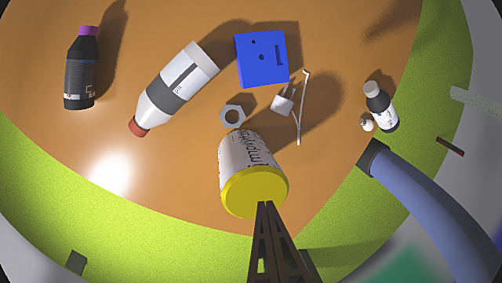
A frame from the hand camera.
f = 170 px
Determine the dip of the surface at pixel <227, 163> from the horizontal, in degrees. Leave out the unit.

90

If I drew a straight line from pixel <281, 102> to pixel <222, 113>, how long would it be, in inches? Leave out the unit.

3.2

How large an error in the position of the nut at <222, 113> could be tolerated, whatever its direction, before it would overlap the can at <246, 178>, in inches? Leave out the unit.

0.3

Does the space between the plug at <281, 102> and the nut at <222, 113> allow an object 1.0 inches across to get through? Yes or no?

Yes

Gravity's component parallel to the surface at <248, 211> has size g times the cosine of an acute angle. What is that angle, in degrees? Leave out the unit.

90

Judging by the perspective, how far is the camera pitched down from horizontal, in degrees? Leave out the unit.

64

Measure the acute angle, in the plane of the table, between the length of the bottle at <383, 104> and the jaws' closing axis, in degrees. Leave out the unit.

38

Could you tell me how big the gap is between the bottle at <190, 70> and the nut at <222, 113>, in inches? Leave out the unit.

1.5

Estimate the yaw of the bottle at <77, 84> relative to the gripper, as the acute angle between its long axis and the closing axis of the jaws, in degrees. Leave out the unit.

72

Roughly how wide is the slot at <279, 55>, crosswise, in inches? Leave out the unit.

0.3

